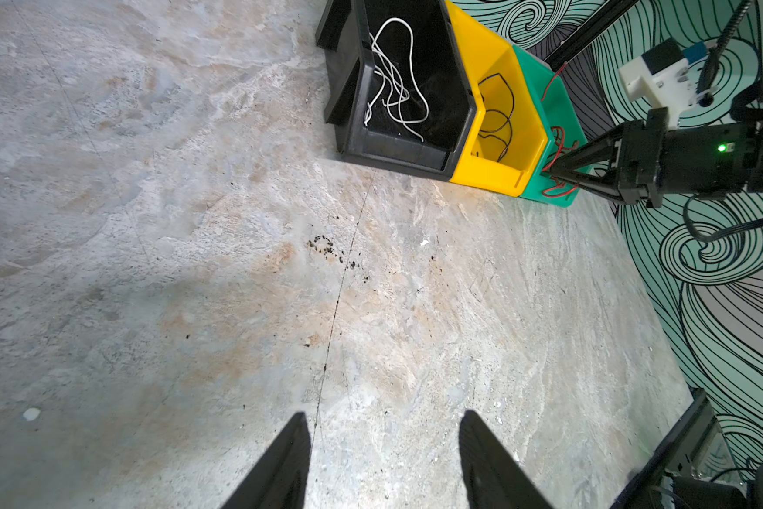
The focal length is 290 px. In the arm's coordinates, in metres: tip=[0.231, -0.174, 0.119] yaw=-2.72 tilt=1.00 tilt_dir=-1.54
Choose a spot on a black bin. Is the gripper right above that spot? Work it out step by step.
Black bin: at (397, 150)
Spot straight below the gripper: (287, 412)
Offset right in the picture: about 0.061 m
Offset up in the picture: about 0.193 m
Picture right, in the arm's axes = (cos(yaw), sin(yaw)) = (cos(-2.72), sin(-2.72)) = (-0.912, -0.409)
Picture up, in the arm's axes = (-sin(yaw), cos(yaw)) = (0.409, -0.912)
Move = offset right * picture right + offset up * picture up = 0.061 * (-0.912, -0.409) + 0.193 * (0.409, -0.912) = (0.023, -0.201) m
Goal = tip + move = (0.231, -0.174) + (0.023, -0.201) = (0.254, -0.375) m
Distance to move = sqrt(0.023^2 + (-0.201)^2) = 0.202 m
Lined up (within 0.02 m)? 0.202 >= 0.02, so no
